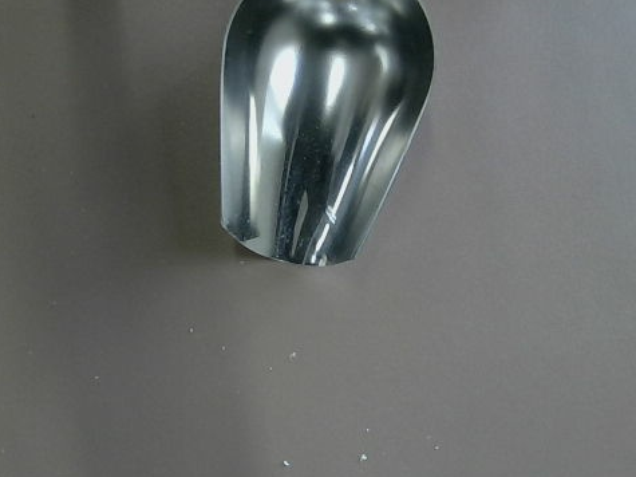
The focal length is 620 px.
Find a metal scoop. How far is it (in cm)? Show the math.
Position in the image: (328, 59)
Edge pixels: (222, 79), (430, 79)
Span in pixels = 430 - 222 = 208 px
Actual span ~ 9.5 cm
Distance = focal length * actual span / span in pixels = 620 * 9.5 / 208 = 28.3 cm
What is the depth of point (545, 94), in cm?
32.0
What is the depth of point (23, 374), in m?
0.319
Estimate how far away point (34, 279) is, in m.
0.320
